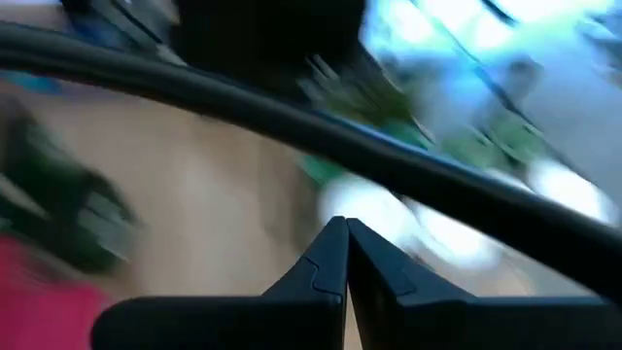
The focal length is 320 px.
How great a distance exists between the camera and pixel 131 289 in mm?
267

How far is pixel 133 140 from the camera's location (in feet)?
1.163

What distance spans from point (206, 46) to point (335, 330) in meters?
0.349

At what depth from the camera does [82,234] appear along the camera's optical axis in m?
0.225

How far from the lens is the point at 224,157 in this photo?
1.181ft

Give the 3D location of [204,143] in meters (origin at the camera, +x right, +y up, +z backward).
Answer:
(-0.132, 0.038, -0.368)

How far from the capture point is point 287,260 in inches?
11.88

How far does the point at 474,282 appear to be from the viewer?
26.6 cm

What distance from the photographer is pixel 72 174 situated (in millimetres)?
231

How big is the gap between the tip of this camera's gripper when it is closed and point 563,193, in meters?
0.165

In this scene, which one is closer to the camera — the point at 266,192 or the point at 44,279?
the point at 44,279

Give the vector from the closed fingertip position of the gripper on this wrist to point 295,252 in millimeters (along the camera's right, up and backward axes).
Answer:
(-31, -56, -198)

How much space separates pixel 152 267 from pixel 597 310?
31.1 centimetres

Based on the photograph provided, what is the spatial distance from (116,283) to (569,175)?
355 millimetres

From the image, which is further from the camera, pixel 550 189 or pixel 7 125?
pixel 7 125

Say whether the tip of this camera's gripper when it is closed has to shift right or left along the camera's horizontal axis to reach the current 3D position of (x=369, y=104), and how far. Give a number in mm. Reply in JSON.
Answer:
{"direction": "right", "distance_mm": 42}

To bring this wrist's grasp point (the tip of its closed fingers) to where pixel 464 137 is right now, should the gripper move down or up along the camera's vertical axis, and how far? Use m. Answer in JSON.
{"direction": "up", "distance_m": 0.044}

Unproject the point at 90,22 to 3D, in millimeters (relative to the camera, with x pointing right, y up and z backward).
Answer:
(-285, 193, -391)

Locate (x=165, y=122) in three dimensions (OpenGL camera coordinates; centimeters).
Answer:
(-18.2, 6.4, -37.6)

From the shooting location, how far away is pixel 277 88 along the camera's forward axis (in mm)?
368

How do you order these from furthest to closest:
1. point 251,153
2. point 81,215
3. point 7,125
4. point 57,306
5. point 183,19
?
point 251,153, point 183,19, point 7,125, point 81,215, point 57,306

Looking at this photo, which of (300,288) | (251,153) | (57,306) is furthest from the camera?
(251,153)

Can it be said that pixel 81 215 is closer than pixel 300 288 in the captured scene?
No

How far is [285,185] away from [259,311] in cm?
31.7

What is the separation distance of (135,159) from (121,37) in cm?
18.7

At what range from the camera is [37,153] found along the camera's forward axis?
251 millimetres

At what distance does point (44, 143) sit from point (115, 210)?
0.088 meters
